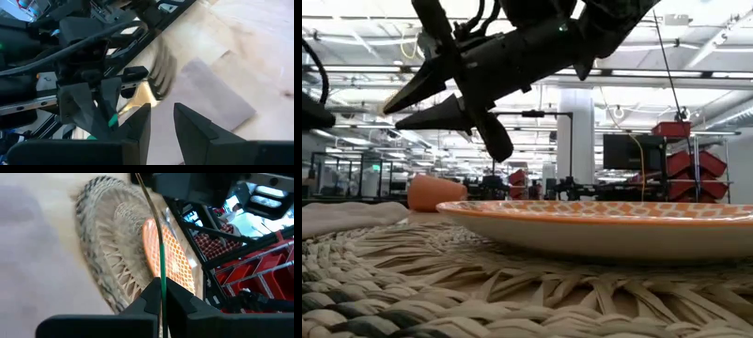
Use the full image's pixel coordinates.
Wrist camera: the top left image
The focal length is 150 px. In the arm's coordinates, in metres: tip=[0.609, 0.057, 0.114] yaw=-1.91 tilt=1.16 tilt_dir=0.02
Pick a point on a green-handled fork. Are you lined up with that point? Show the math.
Green-handled fork: at (158, 78)
Going straight down, the gripper lands at: (215, 142)
Gap right in the picture: about -0.071 m
Gap up in the picture: about 0.133 m
Picture right, in the arm's axes = (cos(yaw), sin(yaw)) = (cos(-1.91), sin(-1.91)) = (-0.333, -0.943)
Picture up, in the arm's axes = (-sin(yaw), cos(yaw)) = (0.943, -0.333)
Move = gap right * picture right + gap up * picture up = -0.071 * (-0.333, -0.943) + 0.133 * (0.943, -0.333) = (0.149, 0.023) m
New position = tip + move = (0.609, 0.057) + (0.149, 0.023) = (0.758, 0.080) m
Length of the move = sqrt(0.149^2 + 0.023^2) = 0.151 m
Lined up (within 0.02 m)? 0.151 >= 0.02, so no
